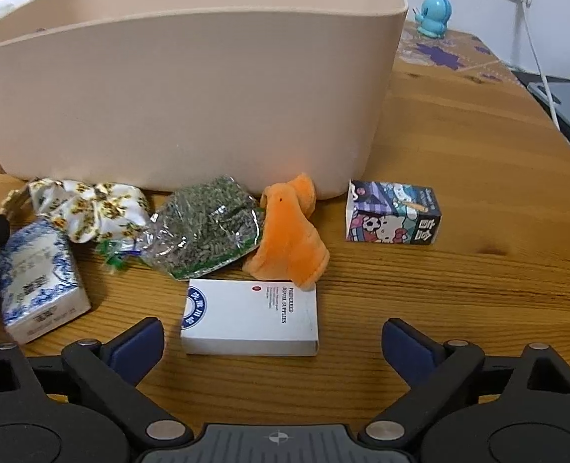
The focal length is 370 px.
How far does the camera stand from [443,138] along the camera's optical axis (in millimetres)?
279

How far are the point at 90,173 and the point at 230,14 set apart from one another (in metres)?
0.139

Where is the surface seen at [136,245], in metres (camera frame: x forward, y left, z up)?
(0.183, 0.077, -0.007)

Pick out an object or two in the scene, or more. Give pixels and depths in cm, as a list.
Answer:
- bin (181, 86): 15.3 cm
- white box (251, 323): 15.5 cm

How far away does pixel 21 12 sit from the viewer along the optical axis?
0.709ft

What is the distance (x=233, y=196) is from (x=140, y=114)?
6.3cm

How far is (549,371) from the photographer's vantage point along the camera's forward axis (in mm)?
72

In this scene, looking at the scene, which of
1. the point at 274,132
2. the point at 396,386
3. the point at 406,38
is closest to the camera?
the point at 396,386

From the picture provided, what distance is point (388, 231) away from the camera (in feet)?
0.649

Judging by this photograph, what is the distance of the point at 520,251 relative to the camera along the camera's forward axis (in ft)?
0.666

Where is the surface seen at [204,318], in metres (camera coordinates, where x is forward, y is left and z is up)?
(0.155, 0.035, -0.038)

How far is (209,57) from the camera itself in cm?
14.1

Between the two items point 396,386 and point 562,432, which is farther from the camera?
point 396,386

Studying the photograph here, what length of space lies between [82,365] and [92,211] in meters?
0.135

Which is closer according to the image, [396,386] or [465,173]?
[396,386]

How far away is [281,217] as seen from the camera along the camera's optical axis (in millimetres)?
156

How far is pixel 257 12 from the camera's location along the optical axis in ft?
0.406

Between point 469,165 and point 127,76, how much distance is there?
0.240 meters
